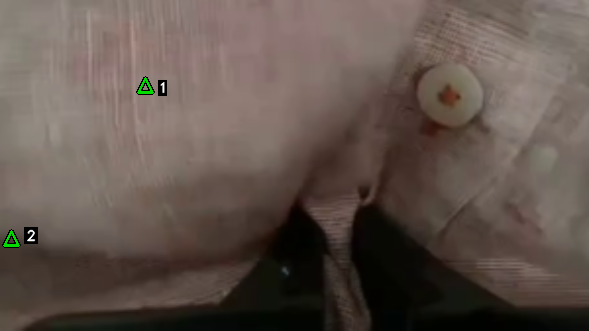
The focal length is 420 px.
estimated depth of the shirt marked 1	4 inches
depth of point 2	4 inches
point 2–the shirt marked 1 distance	2 inches
